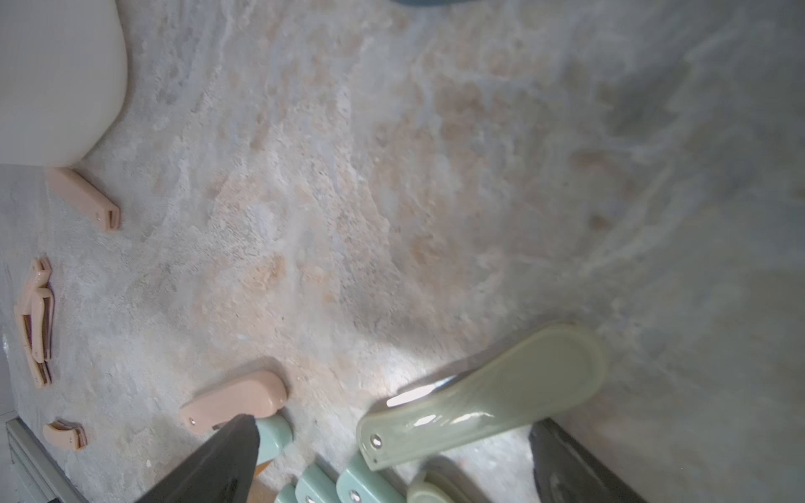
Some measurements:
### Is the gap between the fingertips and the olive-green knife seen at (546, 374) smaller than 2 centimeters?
No

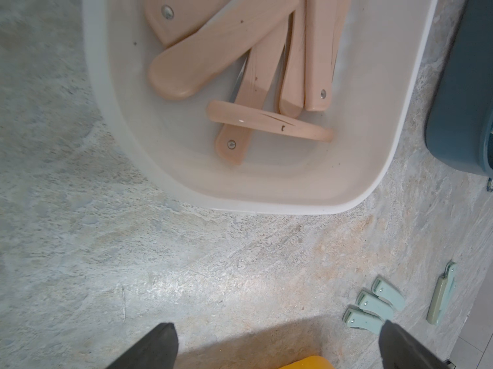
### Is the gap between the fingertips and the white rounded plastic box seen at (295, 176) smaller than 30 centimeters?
Yes

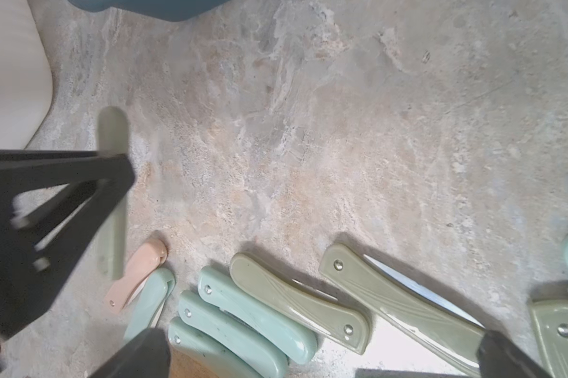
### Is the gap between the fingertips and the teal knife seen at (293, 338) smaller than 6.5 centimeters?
No

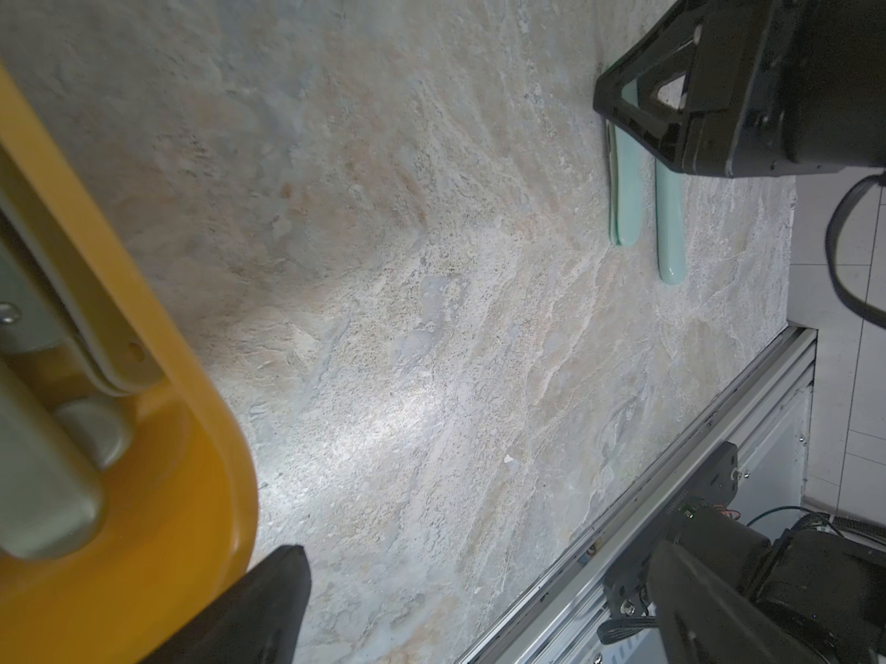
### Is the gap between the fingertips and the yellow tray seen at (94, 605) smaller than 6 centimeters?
No

